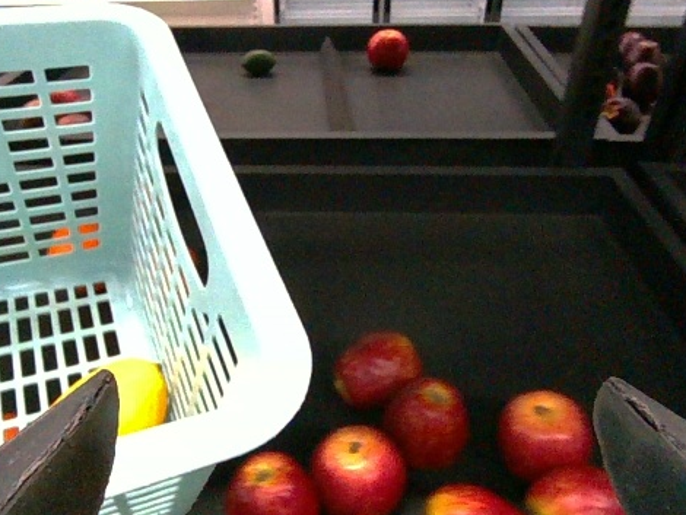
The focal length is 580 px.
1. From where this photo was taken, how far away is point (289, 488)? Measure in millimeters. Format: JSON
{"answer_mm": 416}
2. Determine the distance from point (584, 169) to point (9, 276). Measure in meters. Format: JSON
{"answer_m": 0.775}
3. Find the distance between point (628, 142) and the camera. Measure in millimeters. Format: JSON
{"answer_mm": 903}
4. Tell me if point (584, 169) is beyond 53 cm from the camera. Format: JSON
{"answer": true}
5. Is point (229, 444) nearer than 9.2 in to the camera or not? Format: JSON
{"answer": true}
